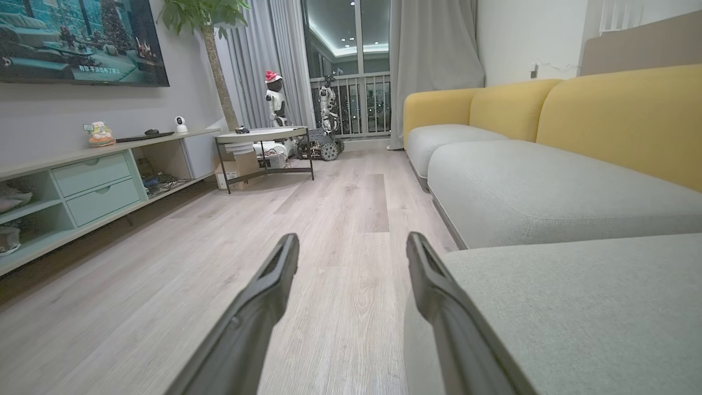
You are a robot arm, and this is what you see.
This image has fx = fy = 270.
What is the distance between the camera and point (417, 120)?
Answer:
Point (417, 120) sits about 2651 mm away.
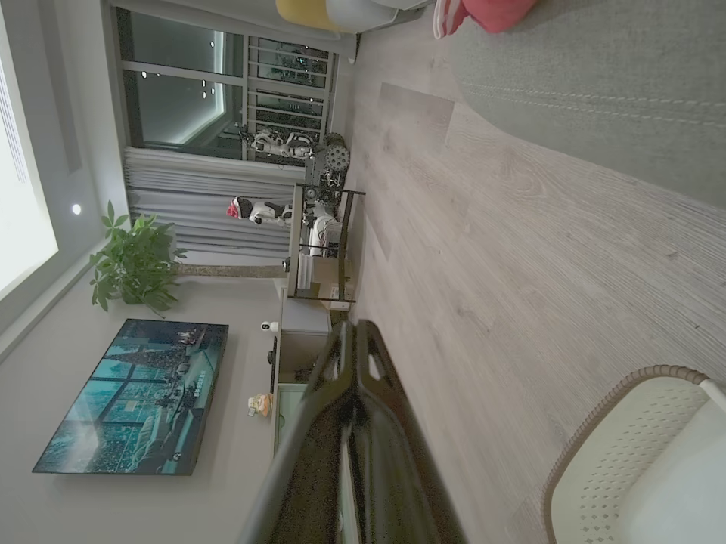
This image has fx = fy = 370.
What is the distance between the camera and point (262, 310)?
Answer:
Point (262, 310) sits about 2976 mm away.
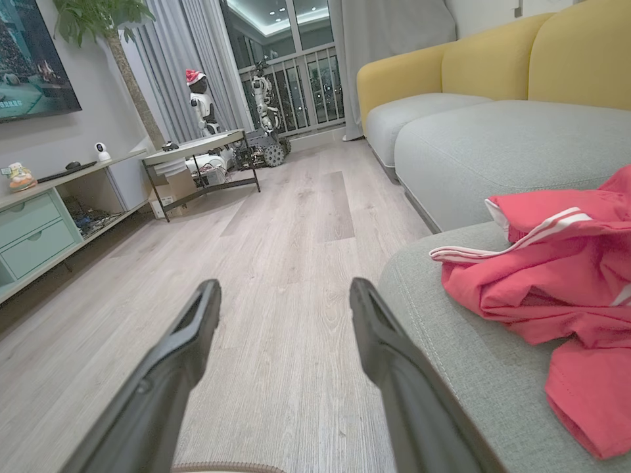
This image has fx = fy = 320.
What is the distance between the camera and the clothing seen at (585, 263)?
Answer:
The clothing seen at (585, 263) sits about 260 mm away.
